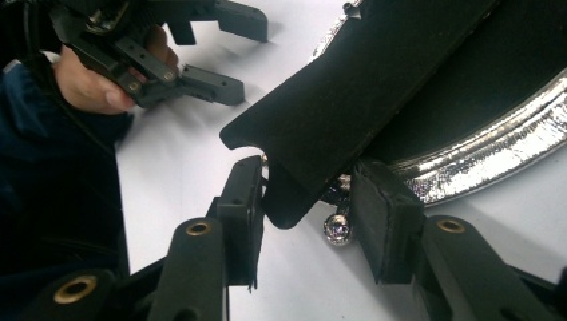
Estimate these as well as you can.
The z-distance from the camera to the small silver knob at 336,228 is 10.9 cm.
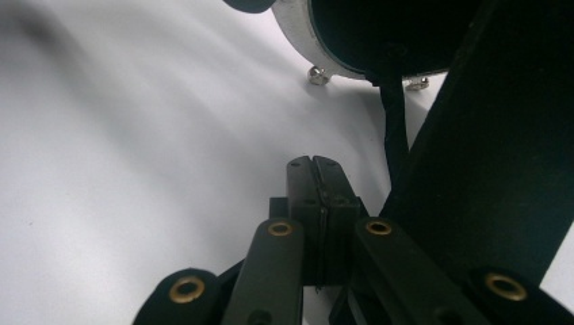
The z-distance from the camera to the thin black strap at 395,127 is 13.8 cm.
